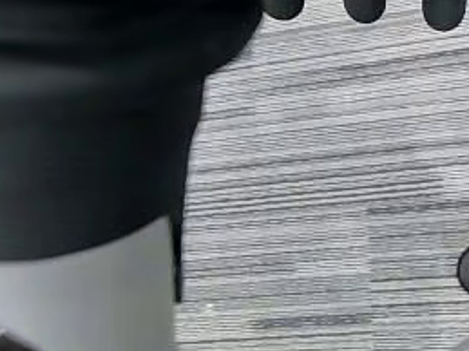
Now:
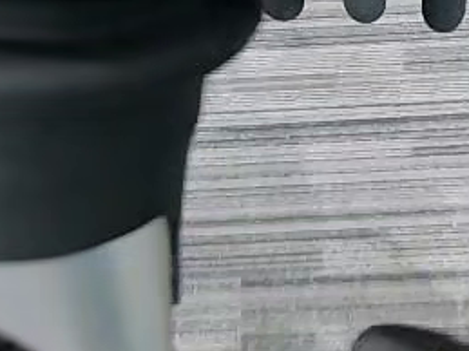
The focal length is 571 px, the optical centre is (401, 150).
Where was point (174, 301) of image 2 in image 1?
on the gripper
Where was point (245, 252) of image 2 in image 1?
[368, 183]
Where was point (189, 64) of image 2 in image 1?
on the gripper
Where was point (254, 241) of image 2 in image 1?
[376, 172]
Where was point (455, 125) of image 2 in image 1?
out of view
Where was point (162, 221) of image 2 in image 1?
on the gripper
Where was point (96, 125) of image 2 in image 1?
on the gripper
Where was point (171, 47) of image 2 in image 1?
on the gripper
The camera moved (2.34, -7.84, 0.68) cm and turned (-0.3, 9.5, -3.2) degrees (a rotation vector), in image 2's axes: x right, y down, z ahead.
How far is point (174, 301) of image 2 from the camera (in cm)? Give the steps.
In image 1: it moves with the camera, so can't triangulate
Depth by eye ≈ 8.0 cm
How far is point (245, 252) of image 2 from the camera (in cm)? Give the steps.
In image 1: (368, 183)
Lens distortion: small
Without the rotation = (368, 183) rotated by (0.3, -9.5, 3.2) degrees = (269, 176)
Disparity in y = 176 − 252 = -76 px
Pixels from centre = 176 − 150 = 26 px
Depth = (focal length × move down − pixels from centre × move ahead) / disparity = (571 × (-7.84) − 26 × 0.68) / (-76) = (-4476.64 − 17.68) / (-76) = -4494.32 / (-76) = 59.1 cm
